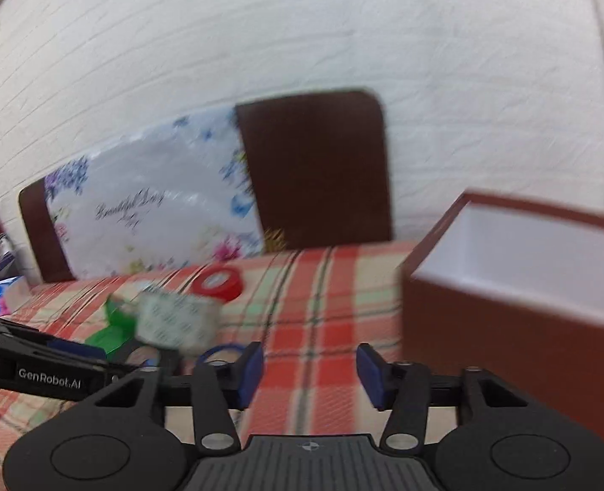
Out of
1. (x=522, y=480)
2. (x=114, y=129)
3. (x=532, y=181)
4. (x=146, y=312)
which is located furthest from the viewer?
(x=114, y=129)

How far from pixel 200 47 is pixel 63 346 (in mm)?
455

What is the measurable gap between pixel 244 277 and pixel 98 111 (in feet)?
1.413

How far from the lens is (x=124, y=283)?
0.494m

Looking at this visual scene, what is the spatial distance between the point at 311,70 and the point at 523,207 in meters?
0.338

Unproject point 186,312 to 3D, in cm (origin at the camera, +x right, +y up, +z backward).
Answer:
(-10.3, -5.7, -26.1)

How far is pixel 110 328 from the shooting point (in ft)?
1.053

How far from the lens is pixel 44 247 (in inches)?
22.67

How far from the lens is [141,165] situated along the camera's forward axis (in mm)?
473

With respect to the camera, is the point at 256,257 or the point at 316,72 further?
the point at 256,257

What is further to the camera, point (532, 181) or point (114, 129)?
point (114, 129)

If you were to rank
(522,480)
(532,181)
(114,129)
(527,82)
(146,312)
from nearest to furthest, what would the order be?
1. (522,480)
2. (146,312)
3. (527,82)
4. (532,181)
5. (114,129)

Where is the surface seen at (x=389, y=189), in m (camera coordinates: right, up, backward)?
(0.128, 0.083, -0.444)

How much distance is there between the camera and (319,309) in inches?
13.14

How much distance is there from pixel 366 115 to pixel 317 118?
0.070 meters

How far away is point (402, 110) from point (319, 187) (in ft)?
0.563

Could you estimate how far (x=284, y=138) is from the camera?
0.436 metres

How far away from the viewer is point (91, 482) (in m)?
0.034

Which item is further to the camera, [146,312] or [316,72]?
[316,72]

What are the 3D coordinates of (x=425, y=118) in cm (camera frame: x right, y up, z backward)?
(18.2, 19.3, -41.8)

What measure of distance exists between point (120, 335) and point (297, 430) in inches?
9.21

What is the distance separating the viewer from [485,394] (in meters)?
0.072

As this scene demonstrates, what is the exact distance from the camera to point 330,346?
0.279 meters
